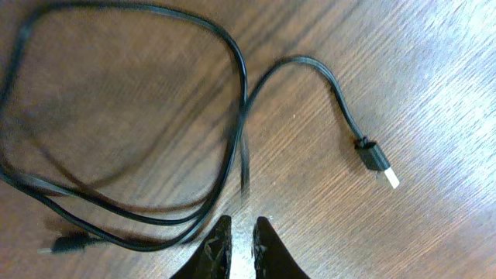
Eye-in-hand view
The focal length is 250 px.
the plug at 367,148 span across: 12 mm
